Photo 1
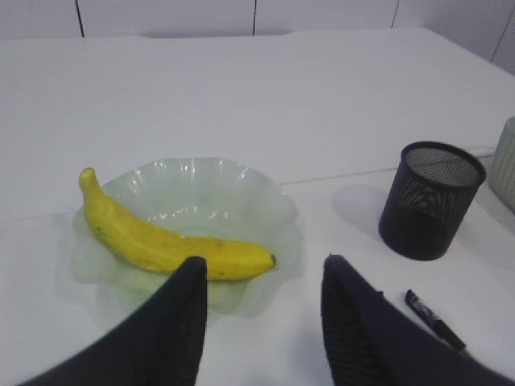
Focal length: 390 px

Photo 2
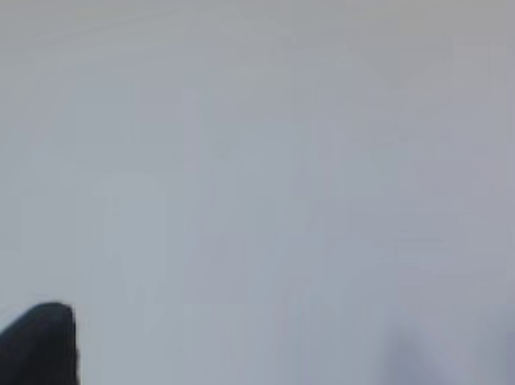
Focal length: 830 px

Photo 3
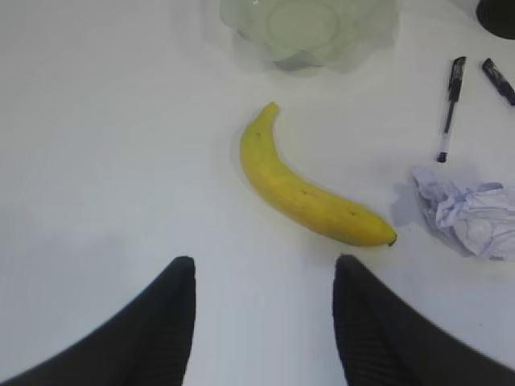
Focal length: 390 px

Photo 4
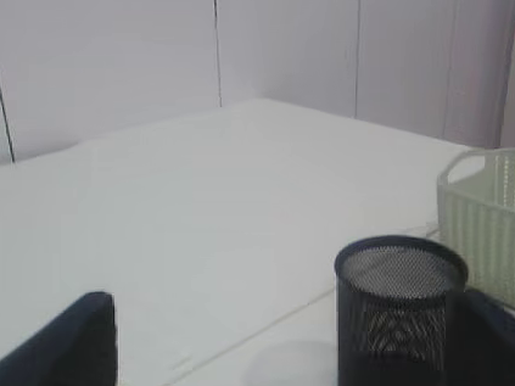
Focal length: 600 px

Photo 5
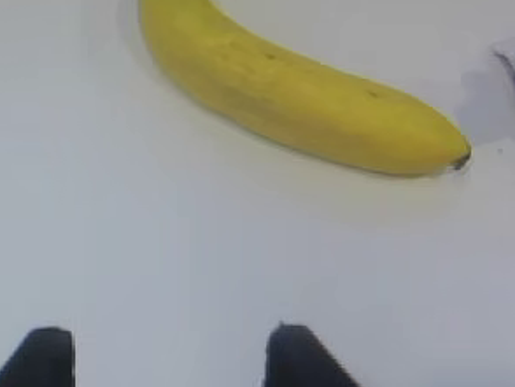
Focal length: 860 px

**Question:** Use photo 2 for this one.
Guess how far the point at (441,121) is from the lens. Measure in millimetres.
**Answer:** 408

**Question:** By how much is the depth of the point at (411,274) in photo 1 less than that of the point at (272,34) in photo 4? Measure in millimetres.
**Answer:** 740

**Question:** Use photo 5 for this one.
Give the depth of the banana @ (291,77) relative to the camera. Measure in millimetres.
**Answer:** 396

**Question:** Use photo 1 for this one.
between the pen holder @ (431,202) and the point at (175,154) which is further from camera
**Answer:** point at (175,154)

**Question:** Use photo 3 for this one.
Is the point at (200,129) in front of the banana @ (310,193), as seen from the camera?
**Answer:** No

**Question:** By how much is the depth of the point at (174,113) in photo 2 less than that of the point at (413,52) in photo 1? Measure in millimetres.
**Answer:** 540

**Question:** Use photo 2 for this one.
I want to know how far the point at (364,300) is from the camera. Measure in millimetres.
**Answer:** 356

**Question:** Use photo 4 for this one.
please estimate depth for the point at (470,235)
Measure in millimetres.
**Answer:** 506

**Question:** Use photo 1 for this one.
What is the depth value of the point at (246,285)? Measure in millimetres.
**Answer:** 392

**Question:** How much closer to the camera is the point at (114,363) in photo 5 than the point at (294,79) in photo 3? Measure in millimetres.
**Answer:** 125

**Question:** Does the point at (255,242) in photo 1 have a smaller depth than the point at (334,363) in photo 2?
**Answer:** No

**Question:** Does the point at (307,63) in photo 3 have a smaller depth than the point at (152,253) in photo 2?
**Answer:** No

